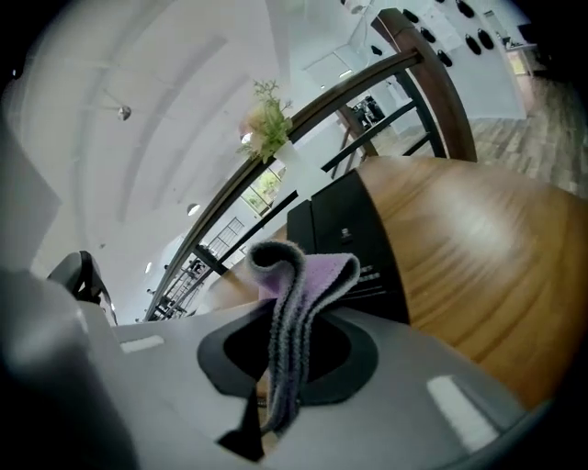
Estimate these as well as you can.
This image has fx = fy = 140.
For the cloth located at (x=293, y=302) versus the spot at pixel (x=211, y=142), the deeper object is the spot at pixel (x=211, y=142).
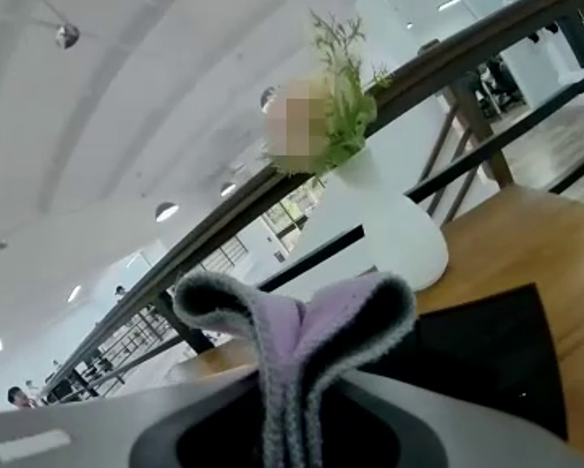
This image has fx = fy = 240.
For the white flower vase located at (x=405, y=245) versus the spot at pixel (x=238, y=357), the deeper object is the spot at pixel (x=238, y=357).
